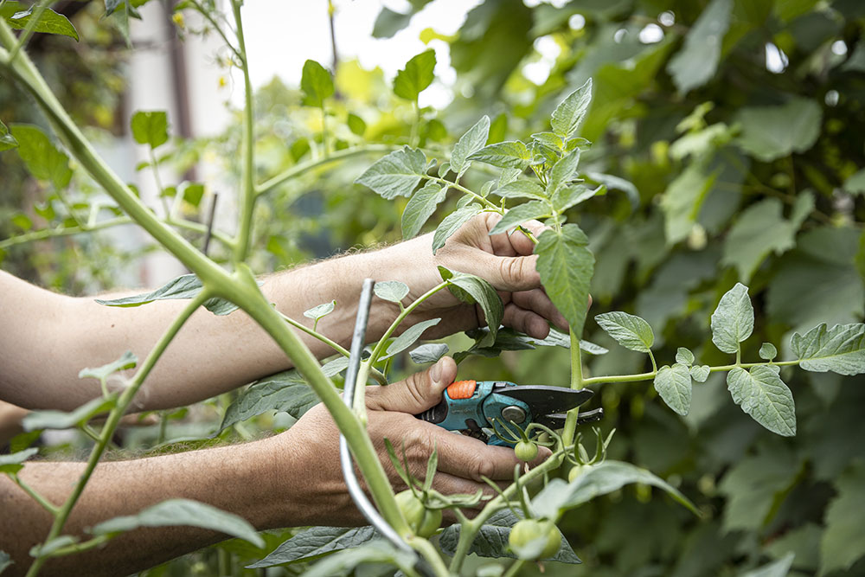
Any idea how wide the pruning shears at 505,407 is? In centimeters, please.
5.4
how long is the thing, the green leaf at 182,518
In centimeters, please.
9.1
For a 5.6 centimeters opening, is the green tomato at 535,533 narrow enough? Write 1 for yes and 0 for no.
1
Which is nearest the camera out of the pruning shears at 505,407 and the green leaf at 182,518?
green leaf
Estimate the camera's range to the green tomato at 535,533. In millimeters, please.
668
